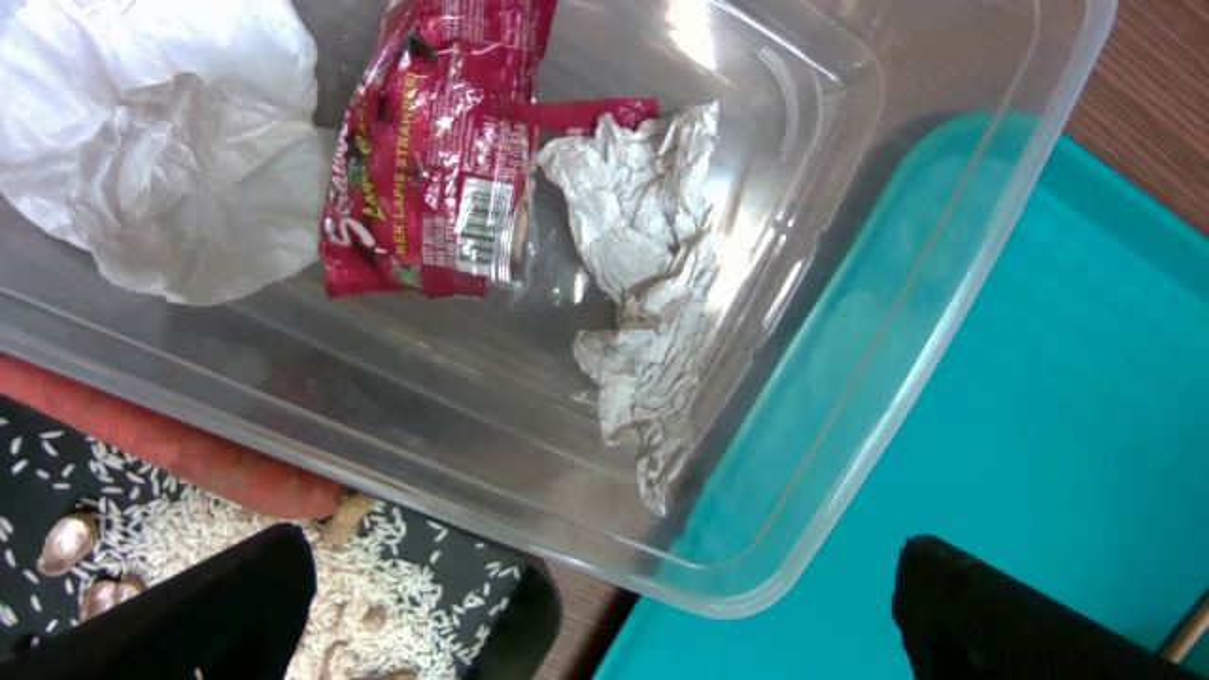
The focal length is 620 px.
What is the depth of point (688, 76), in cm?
22.4
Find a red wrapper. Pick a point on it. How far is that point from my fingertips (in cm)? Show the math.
Where the fingertips would meet: at (600, 559), depth: about 9.5 cm
Red wrapper: at (437, 153), depth: about 19.9 cm
Forward = object depth - fingertip depth = 19.9 - 9.5 = 10.4 cm
Right of the fingertips: about -5.4 cm
Down from the fingertips: about -9.5 cm
Distance = sqrt(forward^2 + right^2 + down^2) = sqrt(10.4^2 + (-5.4)^2 + (-9.5)^2) = 15.1 cm
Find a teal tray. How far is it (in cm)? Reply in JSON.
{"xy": [983, 359], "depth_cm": 26.9}
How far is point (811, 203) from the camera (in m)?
0.241
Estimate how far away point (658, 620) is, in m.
0.269
